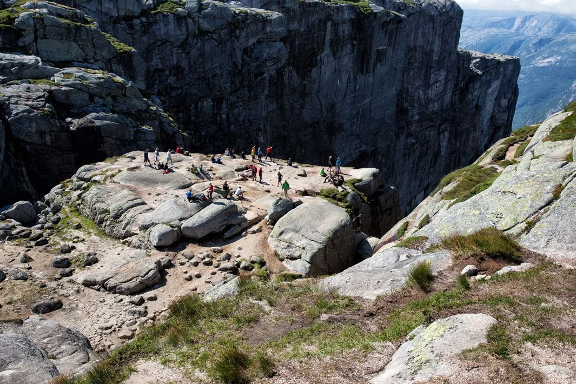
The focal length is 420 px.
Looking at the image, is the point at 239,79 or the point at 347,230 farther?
the point at 239,79

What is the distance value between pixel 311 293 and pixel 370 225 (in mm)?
21268

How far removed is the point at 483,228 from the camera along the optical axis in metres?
15.5

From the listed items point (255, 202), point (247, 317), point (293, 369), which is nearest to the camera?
point (293, 369)

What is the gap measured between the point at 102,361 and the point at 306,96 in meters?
68.0

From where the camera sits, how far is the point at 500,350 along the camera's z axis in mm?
8353

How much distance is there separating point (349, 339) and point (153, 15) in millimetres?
57835

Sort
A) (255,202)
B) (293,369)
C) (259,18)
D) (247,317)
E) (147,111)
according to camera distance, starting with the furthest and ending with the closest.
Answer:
(259,18) → (147,111) → (255,202) → (247,317) → (293,369)

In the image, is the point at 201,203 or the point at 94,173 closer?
the point at 201,203

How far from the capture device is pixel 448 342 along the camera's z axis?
8946 mm

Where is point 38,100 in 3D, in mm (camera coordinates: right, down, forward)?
(-22654, -8310, 38417)

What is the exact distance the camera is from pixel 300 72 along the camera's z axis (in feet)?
240

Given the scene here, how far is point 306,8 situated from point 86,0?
113 feet

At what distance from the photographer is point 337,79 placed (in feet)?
257

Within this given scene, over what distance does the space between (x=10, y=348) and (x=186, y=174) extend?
67.6ft

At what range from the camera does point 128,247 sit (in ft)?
85.3

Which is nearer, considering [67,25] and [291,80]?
[67,25]

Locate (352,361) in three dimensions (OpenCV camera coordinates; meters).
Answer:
(1.52, 3.98, 9.69)

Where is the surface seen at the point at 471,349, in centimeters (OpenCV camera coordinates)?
(382, 327, 848)

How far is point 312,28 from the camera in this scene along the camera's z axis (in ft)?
239

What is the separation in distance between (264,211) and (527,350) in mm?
21268

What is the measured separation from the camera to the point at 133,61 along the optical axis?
5397 centimetres

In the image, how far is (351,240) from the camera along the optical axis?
82.0 feet
